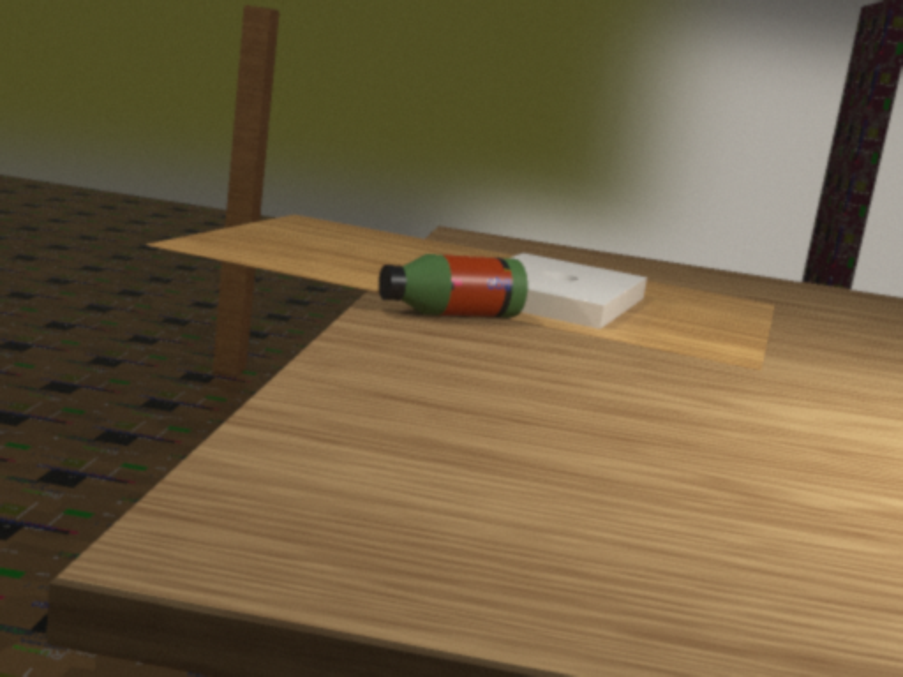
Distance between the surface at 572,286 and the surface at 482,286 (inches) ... 5.4
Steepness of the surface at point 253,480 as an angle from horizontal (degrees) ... 0
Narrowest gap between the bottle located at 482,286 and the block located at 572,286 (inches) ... 0.4
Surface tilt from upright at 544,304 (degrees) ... 1
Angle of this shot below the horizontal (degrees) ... 14
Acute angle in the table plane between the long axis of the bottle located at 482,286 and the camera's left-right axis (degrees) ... 24
